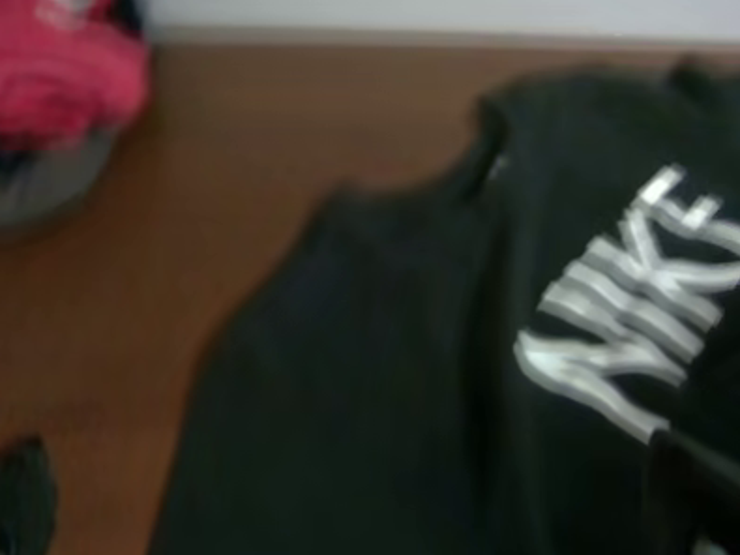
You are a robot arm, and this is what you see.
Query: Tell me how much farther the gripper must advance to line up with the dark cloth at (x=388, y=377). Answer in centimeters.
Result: Something like 17.7 cm.
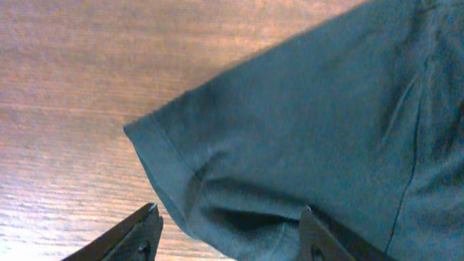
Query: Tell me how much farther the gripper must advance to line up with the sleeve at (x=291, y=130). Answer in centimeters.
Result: Something like 7.7 cm.
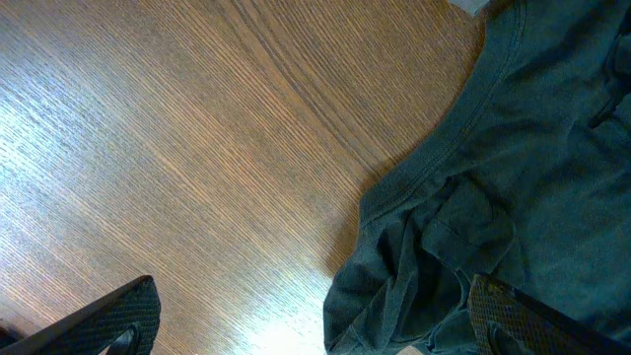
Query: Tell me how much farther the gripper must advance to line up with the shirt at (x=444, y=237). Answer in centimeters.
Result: Something like 13.1 cm.
